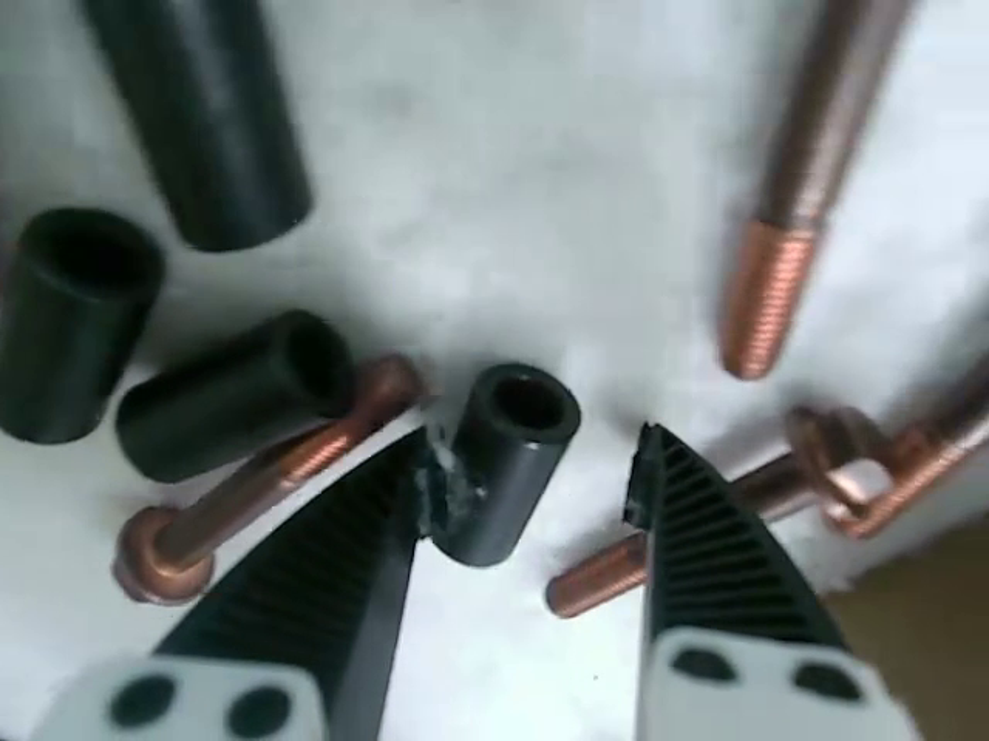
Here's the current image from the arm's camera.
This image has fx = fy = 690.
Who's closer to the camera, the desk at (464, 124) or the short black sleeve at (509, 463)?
The desk

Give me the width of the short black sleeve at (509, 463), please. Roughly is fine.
19 mm

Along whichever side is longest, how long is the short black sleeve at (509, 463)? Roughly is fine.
42 mm

